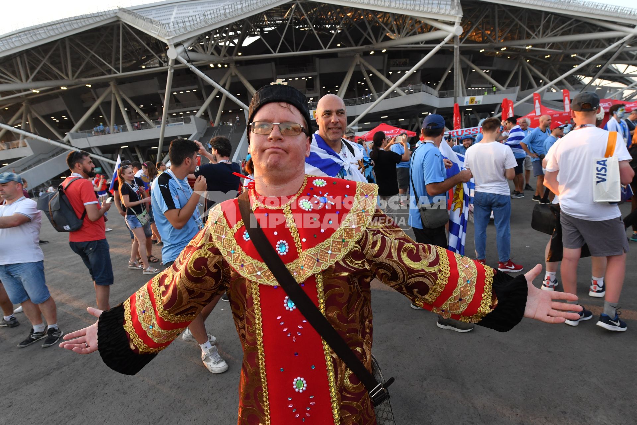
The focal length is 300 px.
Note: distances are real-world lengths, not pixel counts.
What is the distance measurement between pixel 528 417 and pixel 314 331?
6.50 ft

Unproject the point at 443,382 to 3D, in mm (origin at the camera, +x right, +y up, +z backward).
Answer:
(1001, -1362, -2387)

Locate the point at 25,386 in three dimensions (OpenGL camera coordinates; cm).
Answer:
(-278, -166, -284)

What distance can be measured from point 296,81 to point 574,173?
33.5 metres

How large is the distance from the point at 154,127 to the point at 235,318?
107 feet

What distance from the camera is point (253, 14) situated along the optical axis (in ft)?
68.7

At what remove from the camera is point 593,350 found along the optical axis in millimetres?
2539

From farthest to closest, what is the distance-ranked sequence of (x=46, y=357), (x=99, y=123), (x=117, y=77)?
1. (x=99, y=123)
2. (x=117, y=77)
3. (x=46, y=357)

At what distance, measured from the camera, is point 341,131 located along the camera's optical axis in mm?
2520

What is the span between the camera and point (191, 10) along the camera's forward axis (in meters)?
27.1

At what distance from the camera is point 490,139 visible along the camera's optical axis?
12.8ft

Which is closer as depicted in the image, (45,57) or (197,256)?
(197,256)

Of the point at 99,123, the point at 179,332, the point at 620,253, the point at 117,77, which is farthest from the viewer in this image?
the point at 99,123

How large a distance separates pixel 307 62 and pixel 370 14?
890cm

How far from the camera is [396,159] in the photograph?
214 inches

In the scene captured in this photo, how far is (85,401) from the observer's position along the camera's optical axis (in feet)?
8.46

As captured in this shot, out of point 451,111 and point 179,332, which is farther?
point 451,111

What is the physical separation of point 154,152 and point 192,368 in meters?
37.2

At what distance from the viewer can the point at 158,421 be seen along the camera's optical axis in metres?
2.29

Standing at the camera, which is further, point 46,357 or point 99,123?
point 99,123

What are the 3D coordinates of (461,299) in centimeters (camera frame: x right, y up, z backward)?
(53, -32, -111)

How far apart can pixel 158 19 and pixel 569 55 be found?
141 ft

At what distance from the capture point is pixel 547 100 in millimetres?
33406
